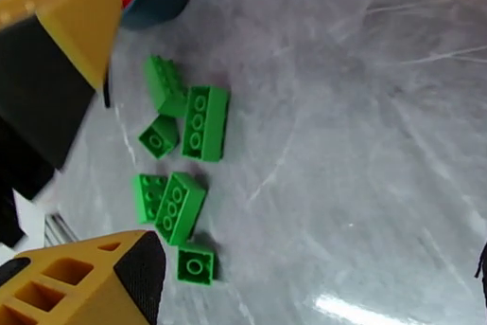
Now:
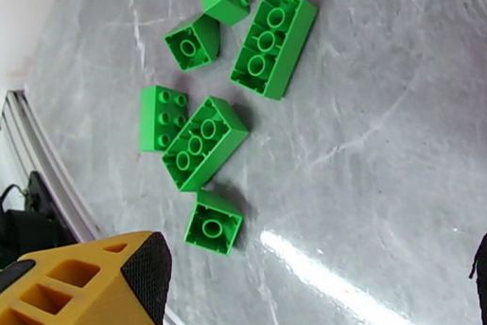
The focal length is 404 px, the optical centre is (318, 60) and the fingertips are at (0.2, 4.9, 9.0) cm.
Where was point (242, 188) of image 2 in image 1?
[211, 233]
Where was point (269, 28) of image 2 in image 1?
[197, 112]
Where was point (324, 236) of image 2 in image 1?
[269, 253]
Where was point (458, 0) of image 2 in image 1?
[314, 50]
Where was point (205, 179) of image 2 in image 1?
[187, 234]
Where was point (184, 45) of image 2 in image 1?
[153, 140]
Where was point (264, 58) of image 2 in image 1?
[198, 134]
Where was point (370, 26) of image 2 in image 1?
[263, 89]
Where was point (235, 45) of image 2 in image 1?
[183, 130]
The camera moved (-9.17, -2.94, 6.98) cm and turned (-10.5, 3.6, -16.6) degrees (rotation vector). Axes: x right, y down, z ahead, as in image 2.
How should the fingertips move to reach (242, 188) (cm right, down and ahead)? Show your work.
In image 1: (211, 233)
Lens distortion: too large to triangulate
Depth by eye ≈ 25.5 cm
Right of the camera ≈ -5.0 cm
Down from the camera ≈ 8.5 cm
From the fingertips = (right, down, depth) − fingertips = (-5.0, 8.5, 25.5) − (0.2, 4.9, 9.0) = (-5.2, 3.6, 16.5) cm
Between the fingers? no
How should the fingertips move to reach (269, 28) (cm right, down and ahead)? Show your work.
In image 1: (197, 112)
Lens distortion: small
Corrected for the turn = (197, 112) rotated by (10.5, -3.6, 16.6) degrees = (170, -2)
Shift in x = 170 − 269 = -99 px
Pixels from centre = 170 − 318 = -148 px
Depth = (focal length × move right − pixels from centre × move ahead) ÷ shift = (404 × (-9.17) − (-148) × 6.98) ÷ (-99) = (-3704.68 − (-1033.04)) ÷ (-99) = -2671.64 ÷ (-99) = 27.0 cm
Right of the camera = (x − centre x) × depth ÷ focal length = (269 − 318) × 27.0 ÷ 404 = -3.3 cm
Down from the camera = (y − centre y) × depth ÷ focal length = (28 − 60) × 27.0 ÷ 404 = -2.1 cm
From the fingertips = (right, down, depth) − fingertips = (-3.3, -2.1, 27.0) − (0.2, 4.9, 9.0) = (-3.5, -7.0, 18.0) cm
Between the fingers? no
